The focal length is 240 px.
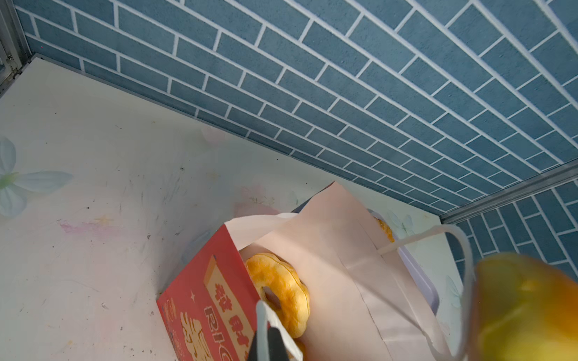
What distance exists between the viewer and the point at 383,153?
64.2 centimetres

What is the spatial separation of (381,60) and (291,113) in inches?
7.35

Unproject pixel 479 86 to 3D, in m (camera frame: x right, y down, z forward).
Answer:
(0.358, -0.164, 0.505)

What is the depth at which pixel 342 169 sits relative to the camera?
68.4 centimetres

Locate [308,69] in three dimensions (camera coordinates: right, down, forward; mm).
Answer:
(32, -190, 464)

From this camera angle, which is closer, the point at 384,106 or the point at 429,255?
the point at 384,106

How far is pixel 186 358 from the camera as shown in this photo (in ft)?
0.800

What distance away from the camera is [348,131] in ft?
1.898

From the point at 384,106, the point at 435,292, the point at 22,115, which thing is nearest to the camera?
the point at 22,115

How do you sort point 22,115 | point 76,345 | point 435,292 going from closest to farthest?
1. point 76,345
2. point 22,115
3. point 435,292

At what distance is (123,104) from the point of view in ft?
1.468

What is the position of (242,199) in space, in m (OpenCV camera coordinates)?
(-0.100, 0.040, 0.488)

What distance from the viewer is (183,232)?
1.256 feet

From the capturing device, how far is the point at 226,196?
0.469 meters

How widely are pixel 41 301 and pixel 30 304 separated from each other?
0.010 metres

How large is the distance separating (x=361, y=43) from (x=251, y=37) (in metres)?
0.187

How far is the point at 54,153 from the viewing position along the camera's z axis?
1.114 ft

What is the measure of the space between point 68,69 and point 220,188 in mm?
354

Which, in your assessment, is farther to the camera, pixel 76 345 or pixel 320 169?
pixel 320 169

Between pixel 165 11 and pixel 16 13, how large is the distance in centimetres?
25.0

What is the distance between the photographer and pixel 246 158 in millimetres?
547

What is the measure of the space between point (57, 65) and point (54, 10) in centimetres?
9.1

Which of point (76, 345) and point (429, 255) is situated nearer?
point (76, 345)
